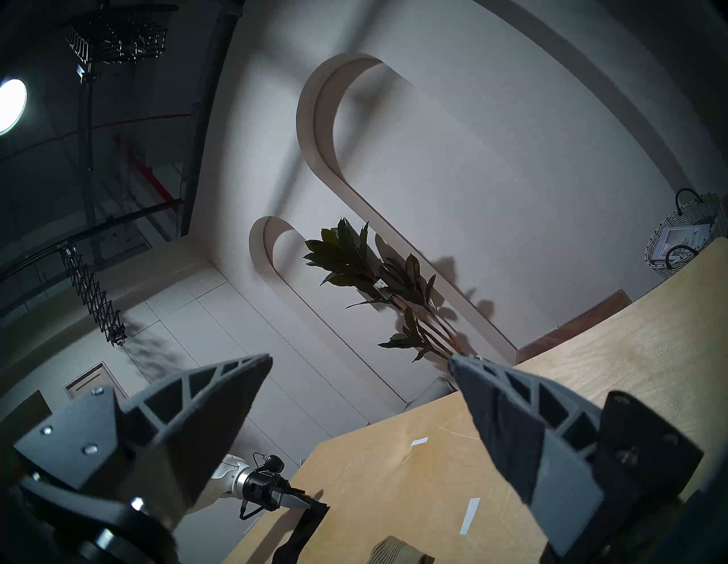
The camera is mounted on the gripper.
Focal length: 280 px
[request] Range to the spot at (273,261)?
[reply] 109.7 inches
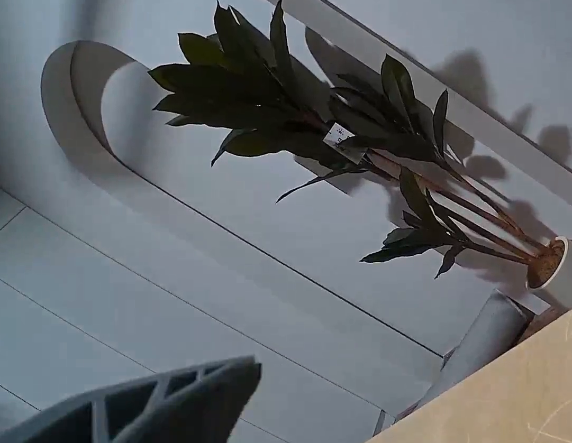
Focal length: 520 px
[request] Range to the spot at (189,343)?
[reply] 105.2 inches
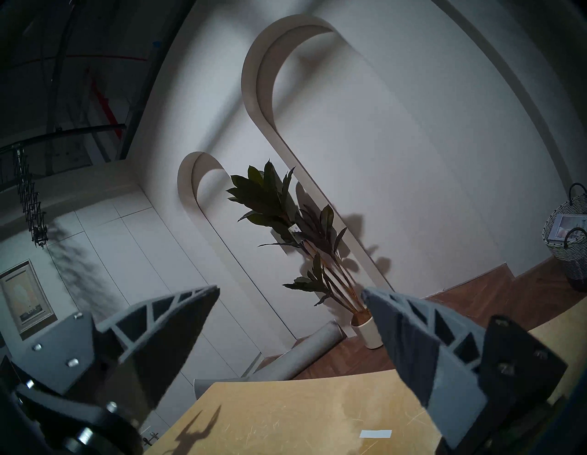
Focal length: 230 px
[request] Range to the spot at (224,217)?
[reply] 91.7 inches
